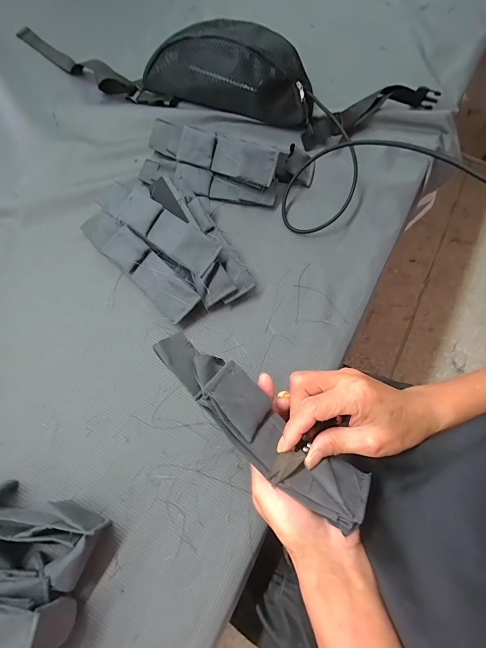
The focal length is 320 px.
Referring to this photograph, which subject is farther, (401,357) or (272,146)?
(401,357)

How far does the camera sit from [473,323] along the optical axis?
53.59 inches

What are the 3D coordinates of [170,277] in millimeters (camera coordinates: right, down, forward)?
(-89, -57, 393)

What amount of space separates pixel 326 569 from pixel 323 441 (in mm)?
81

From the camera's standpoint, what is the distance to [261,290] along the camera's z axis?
1.387ft

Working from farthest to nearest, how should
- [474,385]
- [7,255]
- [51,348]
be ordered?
[7,255] > [51,348] > [474,385]

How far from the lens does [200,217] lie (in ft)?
1.404

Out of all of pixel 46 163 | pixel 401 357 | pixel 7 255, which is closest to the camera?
pixel 7 255

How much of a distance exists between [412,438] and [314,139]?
1.576 ft

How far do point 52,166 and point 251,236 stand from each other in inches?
12.61

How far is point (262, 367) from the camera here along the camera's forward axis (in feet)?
1.269

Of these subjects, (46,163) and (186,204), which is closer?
(186,204)

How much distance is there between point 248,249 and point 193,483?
0.297 meters

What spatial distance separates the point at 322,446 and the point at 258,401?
5.9cm

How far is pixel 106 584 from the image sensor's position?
0.987 feet

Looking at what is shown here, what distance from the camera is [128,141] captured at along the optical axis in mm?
503

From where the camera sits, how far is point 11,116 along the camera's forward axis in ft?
1.726

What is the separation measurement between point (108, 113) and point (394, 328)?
1198 mm

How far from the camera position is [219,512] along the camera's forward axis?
328mm

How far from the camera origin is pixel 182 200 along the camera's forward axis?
0.431m

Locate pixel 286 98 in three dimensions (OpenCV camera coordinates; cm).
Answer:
(7.2, -36.6, 52.3)

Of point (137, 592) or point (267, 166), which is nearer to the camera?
point (137, 592)

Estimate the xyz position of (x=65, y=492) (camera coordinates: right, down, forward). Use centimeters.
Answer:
(-17.9, 17.0, 32.5)
